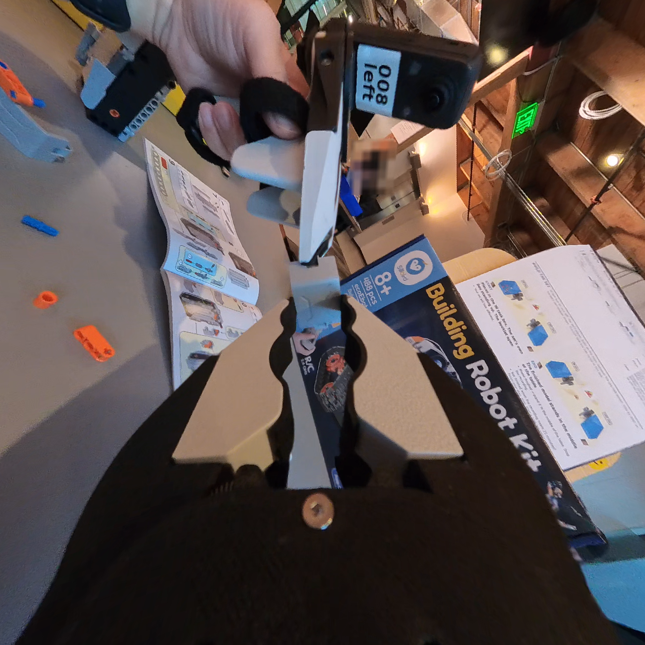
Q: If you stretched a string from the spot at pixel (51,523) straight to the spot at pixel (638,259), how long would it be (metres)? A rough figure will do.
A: 4.87 metres
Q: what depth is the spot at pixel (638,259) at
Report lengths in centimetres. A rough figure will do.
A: 311 centimetres
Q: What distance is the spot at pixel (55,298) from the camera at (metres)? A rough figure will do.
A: 0.15 metres
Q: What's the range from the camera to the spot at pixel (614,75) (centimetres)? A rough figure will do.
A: 242 centimetres
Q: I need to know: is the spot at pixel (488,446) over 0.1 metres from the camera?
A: Nope
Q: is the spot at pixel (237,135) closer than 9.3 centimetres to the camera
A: Nope
